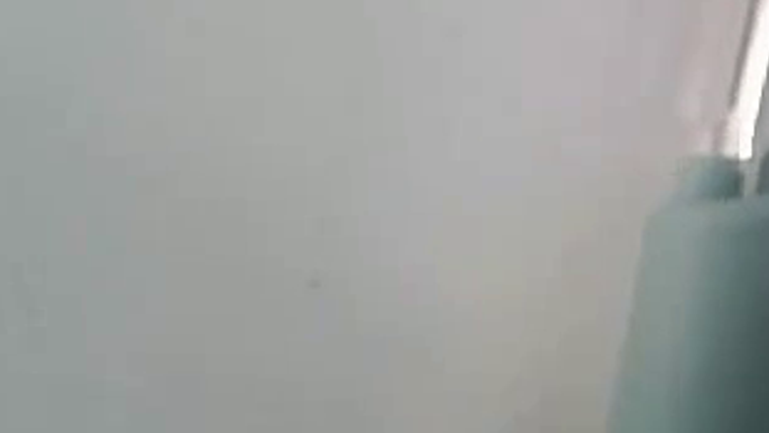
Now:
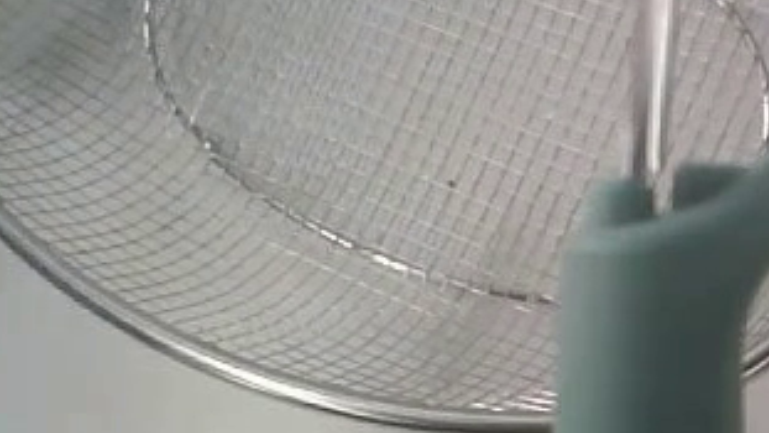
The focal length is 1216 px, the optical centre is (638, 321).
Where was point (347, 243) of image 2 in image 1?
out of view
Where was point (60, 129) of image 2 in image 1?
out of view
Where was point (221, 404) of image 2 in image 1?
out of view
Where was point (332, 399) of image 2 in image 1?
out of view
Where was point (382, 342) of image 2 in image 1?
out of view
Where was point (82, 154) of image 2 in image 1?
out of view
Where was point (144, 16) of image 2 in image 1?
out of view
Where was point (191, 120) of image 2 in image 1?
out of view
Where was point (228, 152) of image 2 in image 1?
out of view
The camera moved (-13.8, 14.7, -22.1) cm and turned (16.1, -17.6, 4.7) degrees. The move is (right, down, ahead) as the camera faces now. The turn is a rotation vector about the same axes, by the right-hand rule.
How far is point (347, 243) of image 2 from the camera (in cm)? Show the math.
In image 1: out of view, so can't triangulate
Depth by eye ≈ 37.3 cm
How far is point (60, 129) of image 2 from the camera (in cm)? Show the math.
In image 1: out of view, so can't triangulate
Depth by eye ≈ 38.6 cm
